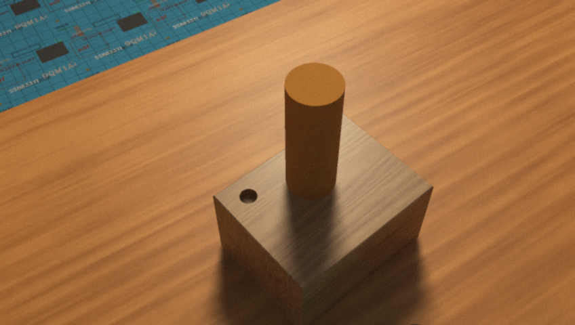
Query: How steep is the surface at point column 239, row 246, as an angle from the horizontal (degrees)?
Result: 90°
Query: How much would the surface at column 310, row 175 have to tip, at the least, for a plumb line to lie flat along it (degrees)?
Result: 0°
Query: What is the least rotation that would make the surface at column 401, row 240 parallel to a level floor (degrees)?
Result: 90°
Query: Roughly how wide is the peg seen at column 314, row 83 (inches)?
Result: 0.9 in
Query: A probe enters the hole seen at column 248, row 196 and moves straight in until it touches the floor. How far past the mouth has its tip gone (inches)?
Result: 0.2 in
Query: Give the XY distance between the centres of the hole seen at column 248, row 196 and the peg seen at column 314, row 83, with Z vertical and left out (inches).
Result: 1.2 in
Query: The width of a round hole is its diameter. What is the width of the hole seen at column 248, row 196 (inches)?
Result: 0.3 in
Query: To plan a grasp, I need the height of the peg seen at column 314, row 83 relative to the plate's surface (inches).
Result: 2.4 in
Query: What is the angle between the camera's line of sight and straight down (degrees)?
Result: 38°
